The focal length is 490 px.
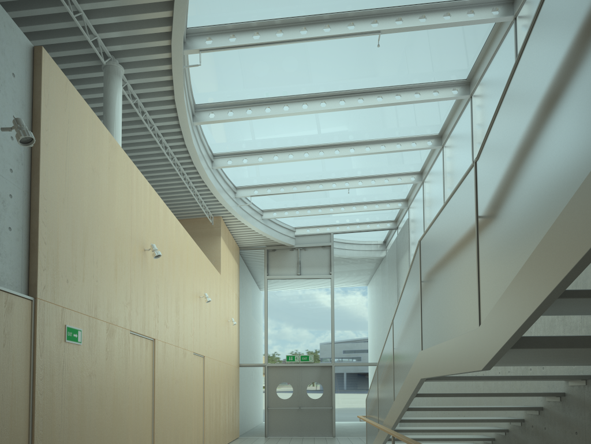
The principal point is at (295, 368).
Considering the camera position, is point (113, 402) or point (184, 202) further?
point (184, 202)

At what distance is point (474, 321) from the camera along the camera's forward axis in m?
2.95

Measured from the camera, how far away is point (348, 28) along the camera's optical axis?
637 centimetres

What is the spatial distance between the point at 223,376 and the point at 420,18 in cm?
802

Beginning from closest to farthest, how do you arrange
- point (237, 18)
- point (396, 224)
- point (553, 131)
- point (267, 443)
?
point (553, 131) < point (237, 18) < point (267, 443) < point (396, 224)

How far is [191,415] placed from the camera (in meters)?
8.77

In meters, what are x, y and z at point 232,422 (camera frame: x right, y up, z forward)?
(-1.70, -1.45, 13.20)

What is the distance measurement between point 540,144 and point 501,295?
723 mm

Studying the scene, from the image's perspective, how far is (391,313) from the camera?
14.5m

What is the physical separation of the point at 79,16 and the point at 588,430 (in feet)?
21.7

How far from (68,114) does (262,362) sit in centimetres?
1043

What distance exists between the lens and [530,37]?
2.17 m

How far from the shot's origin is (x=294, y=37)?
619 centimetres

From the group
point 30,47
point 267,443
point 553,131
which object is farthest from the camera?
point 267,443

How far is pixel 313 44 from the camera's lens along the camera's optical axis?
261 inches

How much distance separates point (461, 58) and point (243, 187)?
5.52m

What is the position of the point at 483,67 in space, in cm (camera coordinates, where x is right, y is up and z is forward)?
(276, 441, 719)

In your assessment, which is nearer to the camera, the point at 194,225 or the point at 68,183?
the point at 68,183

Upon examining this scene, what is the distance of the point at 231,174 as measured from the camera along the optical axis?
34.8ft

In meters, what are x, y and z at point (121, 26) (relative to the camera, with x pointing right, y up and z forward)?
(-1.92, 3.78, 5.42)

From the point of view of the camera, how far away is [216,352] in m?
11.1

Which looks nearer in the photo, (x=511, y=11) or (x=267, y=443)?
(x=511, y=11)

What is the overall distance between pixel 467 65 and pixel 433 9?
59.2 inches
